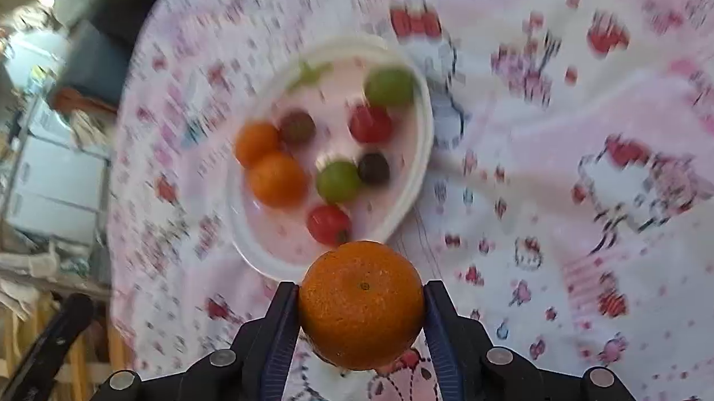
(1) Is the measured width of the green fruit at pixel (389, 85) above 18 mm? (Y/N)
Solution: Y.
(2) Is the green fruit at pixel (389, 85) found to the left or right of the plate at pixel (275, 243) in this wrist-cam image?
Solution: Right.
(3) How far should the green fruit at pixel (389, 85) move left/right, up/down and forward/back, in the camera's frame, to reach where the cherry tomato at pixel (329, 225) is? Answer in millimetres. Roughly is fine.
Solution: 40 mm to the left, then 90 mm down, then 15 mm forward.
